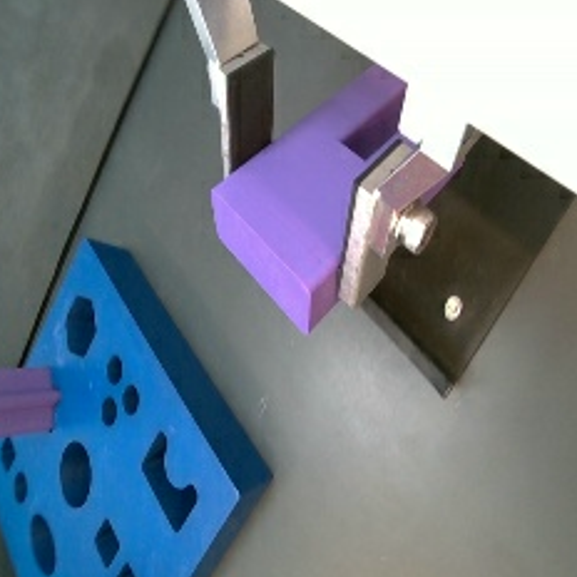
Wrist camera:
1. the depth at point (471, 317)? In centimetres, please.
24.9 centimetres
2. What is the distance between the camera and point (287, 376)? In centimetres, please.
30.7 centimetres
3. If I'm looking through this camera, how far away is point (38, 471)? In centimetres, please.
35.0 centimetres
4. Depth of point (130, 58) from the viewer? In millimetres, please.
393 millimetres
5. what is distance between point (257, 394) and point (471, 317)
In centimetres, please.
16.4 centimetres
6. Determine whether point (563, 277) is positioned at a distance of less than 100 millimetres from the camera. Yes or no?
no
